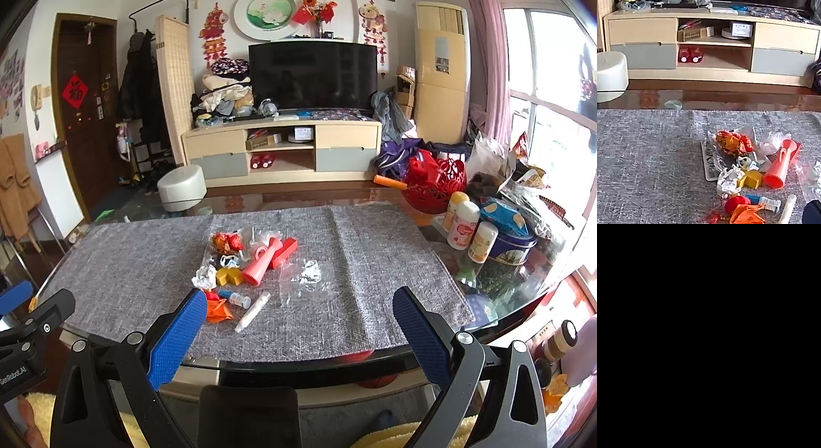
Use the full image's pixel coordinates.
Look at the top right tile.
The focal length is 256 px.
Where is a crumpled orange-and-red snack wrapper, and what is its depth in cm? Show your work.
Pixel: (734, 141)
Edges: (715, 140), (754, 148)
Apparent span = √((754 − 715)² + (148 − 140)²) = 40 px
True span ≈ 7.2 cm
Depth = focal length × true span / apparent span = 256 × 7.2 / 40 = 46.1 cm
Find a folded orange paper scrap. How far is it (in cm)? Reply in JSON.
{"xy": [747, 217], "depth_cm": 34.3}
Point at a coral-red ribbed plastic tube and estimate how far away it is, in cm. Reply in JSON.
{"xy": [779, 164], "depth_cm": 40.8}
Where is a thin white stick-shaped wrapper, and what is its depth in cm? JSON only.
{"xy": [785, 215], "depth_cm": 35.0}
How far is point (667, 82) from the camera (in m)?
1.701
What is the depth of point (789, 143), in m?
0.441
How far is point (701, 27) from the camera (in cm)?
167.1
